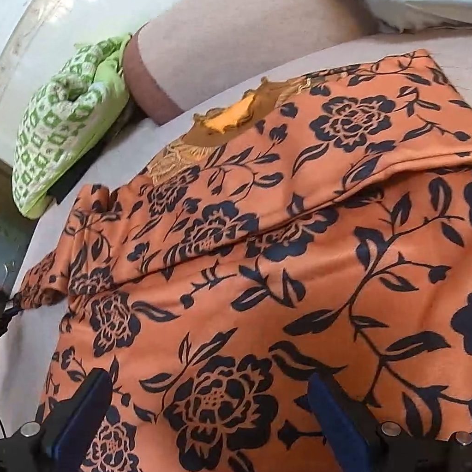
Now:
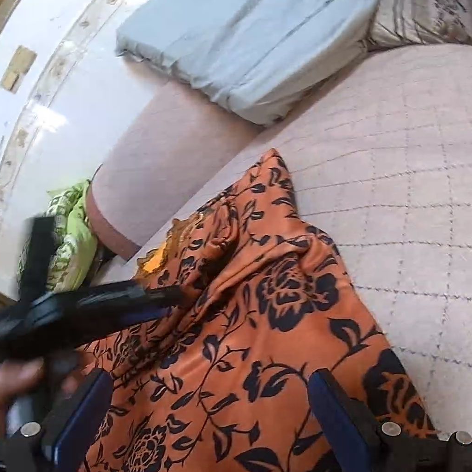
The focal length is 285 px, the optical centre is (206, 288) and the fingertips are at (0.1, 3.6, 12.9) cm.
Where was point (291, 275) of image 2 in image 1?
out of view
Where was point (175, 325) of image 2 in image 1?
[300, 197]
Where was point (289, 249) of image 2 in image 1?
out of view
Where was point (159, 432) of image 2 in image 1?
[255, 369]
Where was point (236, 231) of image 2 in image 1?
[394, 110]
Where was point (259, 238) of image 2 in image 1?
[451, 131]
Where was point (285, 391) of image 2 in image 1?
out of view
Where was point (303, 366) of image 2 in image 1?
out of view
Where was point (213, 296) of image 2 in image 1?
[380, 175]
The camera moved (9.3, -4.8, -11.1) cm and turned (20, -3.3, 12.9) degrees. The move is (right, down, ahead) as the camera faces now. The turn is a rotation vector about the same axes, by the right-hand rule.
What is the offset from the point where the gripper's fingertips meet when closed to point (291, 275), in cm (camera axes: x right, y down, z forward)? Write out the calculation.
Same point in image 1: out of view, so can't triangulate
Estimated depth ~ 19.7 cm
Right of the camera ~ 6.1 cm
Down from the camera ~ -0.9 cm
Offset = (right, down, depth) - fingertips = (6.1, -0.9, 19.7) - (0.1, 3.6, 12.9) = (6.0, -4.5, 6.8) cm
Is that point where the fingertips would close? no
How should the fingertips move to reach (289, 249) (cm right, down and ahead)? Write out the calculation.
Same point in image 1: out of view, so can't triangulate
Estimated depth ~ 20.9 cm
Right of the camera ~ 6.4 cm
Down from the camera ~ -3.0 cm
Offset = (right, down, depth) - fingertips = (6.4, -3.0, 20.9) - (0.1, 3.6, 12.9) = (6.3, -6.6, 8.0) cm
Is that point where the fingertips would close? no
